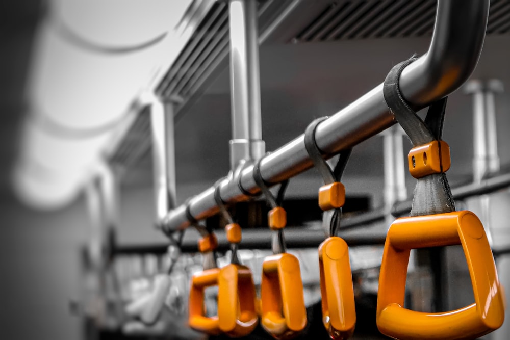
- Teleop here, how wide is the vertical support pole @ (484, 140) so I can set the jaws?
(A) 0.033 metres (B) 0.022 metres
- A
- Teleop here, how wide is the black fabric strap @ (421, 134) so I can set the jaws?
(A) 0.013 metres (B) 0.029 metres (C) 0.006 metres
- B
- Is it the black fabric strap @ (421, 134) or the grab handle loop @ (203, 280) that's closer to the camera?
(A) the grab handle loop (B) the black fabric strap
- B
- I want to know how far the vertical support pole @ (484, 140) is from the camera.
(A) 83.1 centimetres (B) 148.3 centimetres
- B
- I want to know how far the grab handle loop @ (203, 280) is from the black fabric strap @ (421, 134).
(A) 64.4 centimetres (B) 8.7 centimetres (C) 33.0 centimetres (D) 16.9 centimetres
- A
